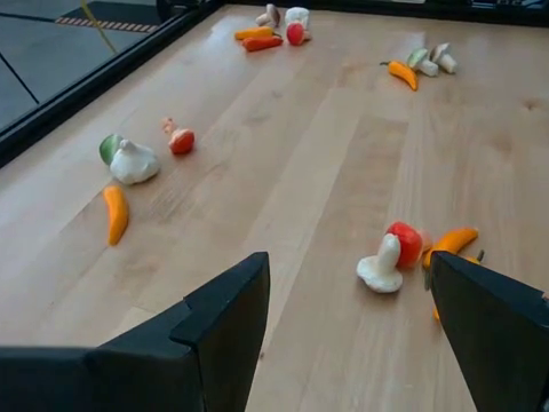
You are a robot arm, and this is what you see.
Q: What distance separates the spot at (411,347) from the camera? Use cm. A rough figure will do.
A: 20 cm
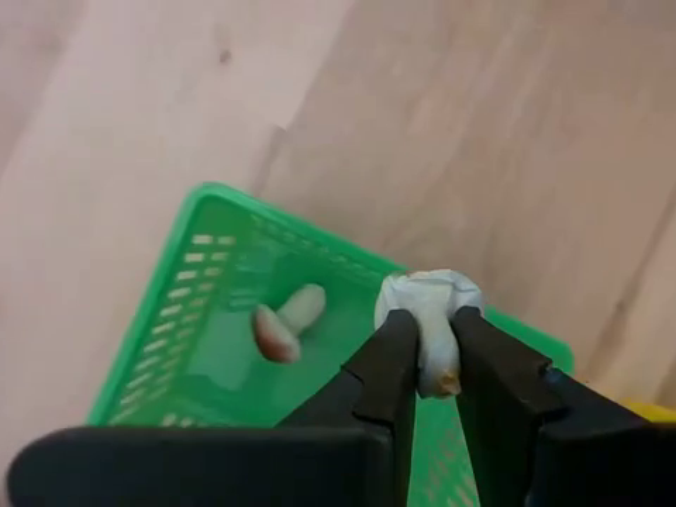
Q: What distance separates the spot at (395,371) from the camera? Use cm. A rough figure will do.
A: 7 cm
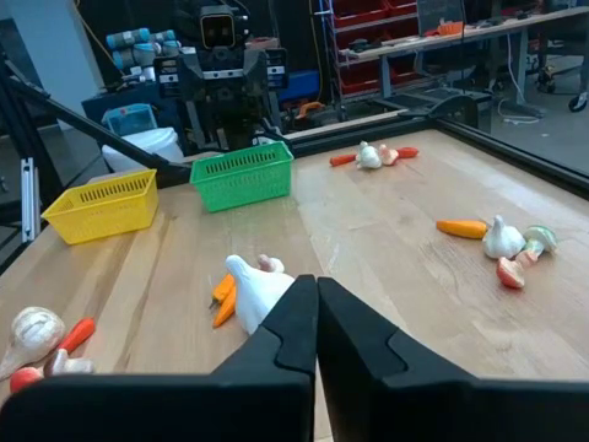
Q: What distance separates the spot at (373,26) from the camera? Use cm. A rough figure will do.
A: 355 cm
